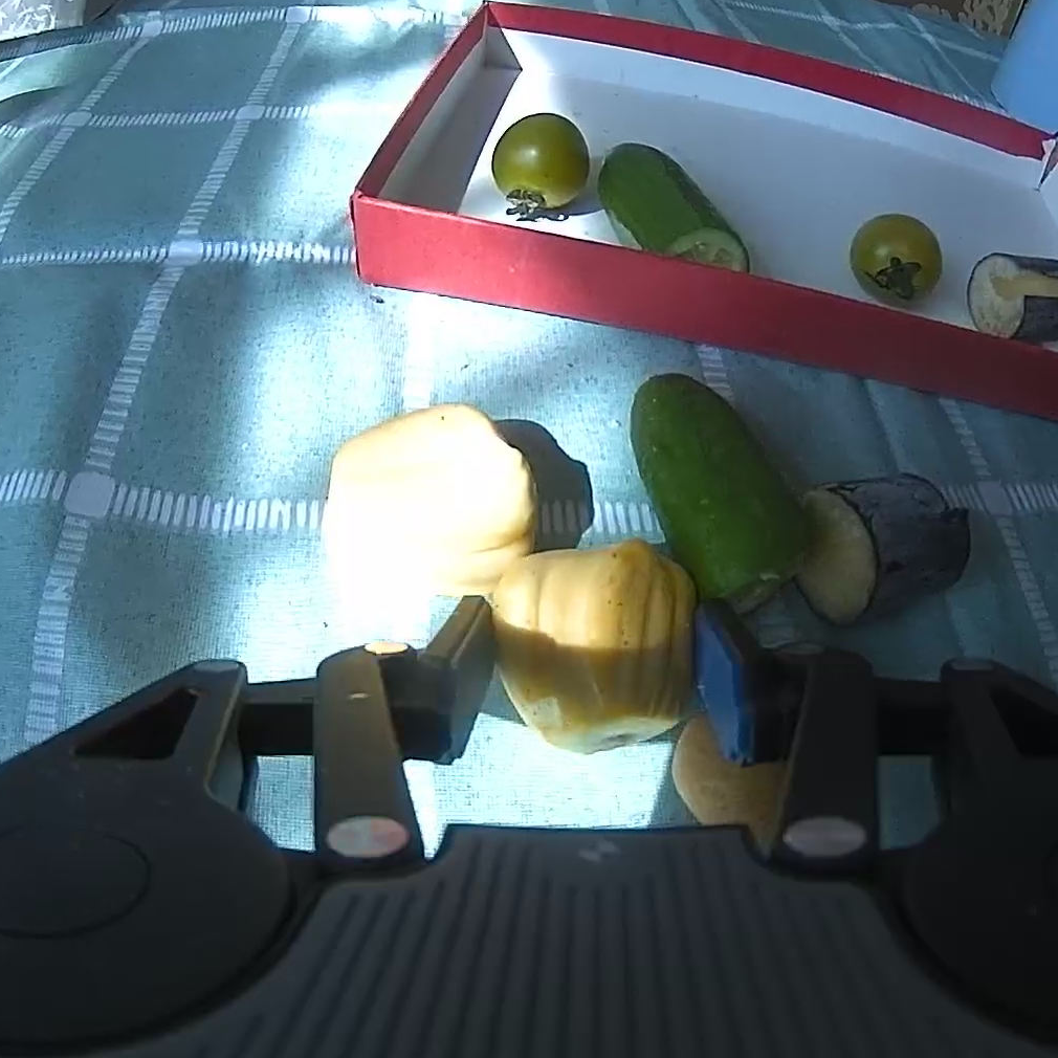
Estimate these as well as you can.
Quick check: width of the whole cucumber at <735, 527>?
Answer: 3.0 cm
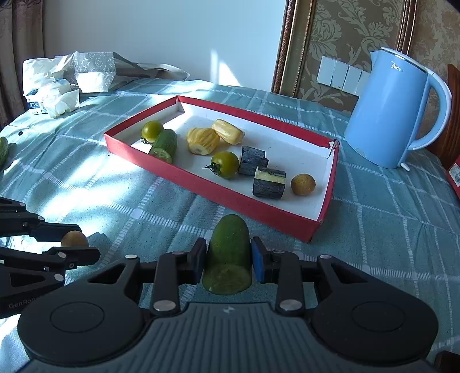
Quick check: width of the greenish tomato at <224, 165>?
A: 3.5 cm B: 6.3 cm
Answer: A
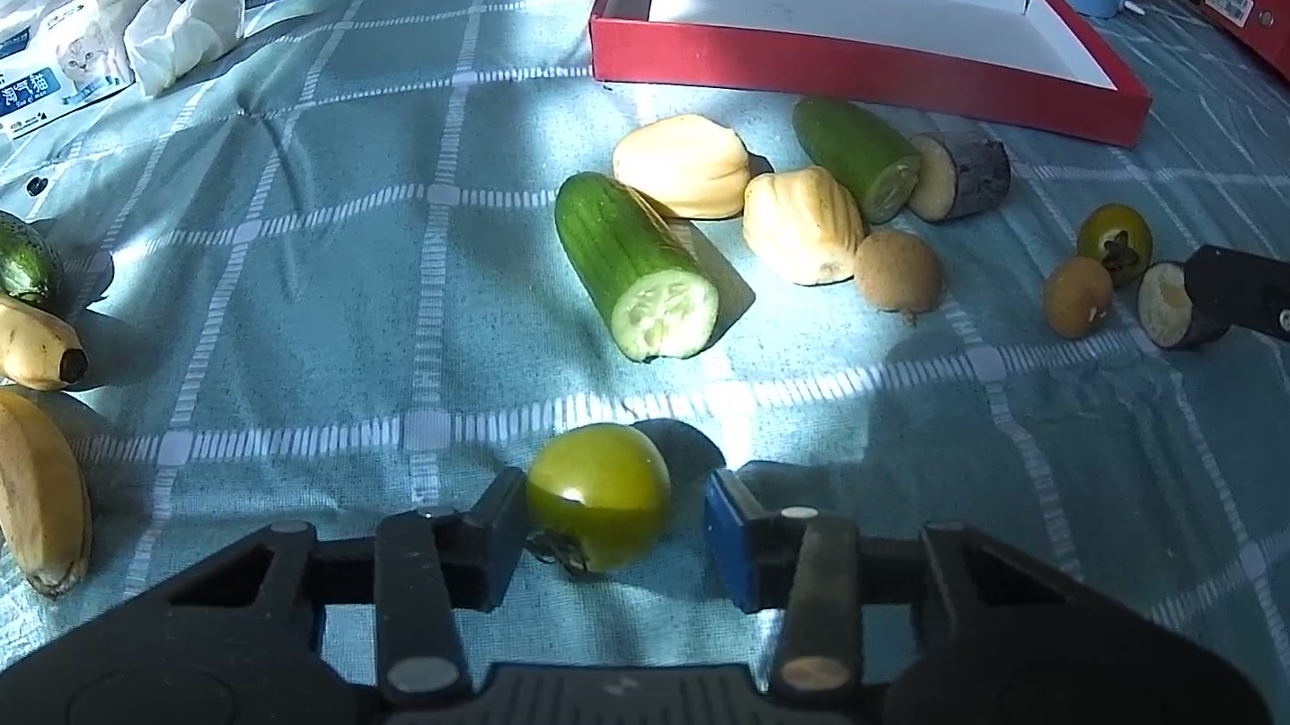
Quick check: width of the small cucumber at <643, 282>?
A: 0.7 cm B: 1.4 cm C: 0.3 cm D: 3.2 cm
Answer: D
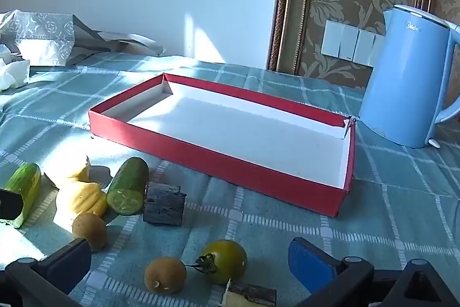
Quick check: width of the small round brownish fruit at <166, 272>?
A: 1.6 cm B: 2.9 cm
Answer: B
